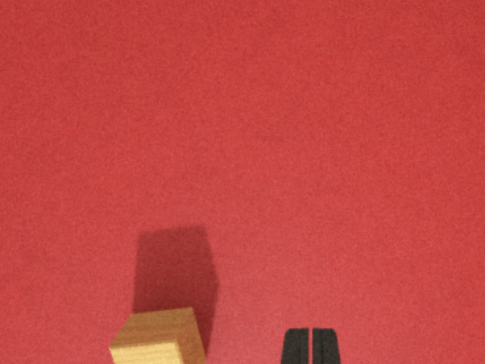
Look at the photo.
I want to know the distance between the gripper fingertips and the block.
11.1 centimeters

